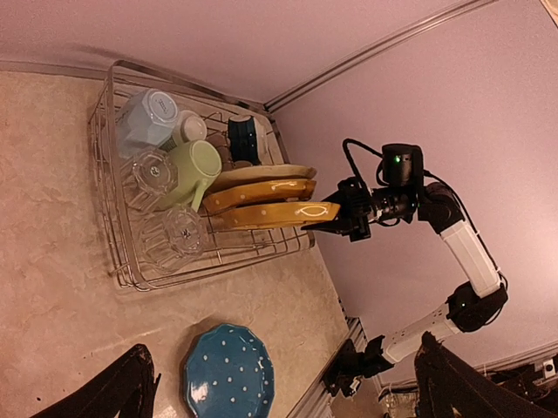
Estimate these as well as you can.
Pixel (331,186) sits deeper in the scene than pixel (55,106), by 572 millimetres.
In camera coordinates, pixel (245,188) has a depth of 433 millimetres.
Looking through the camera, pixel (138,310) is about 377 millimetres away.
From the lens, pixel (94,245) is about 357 millimetres away.
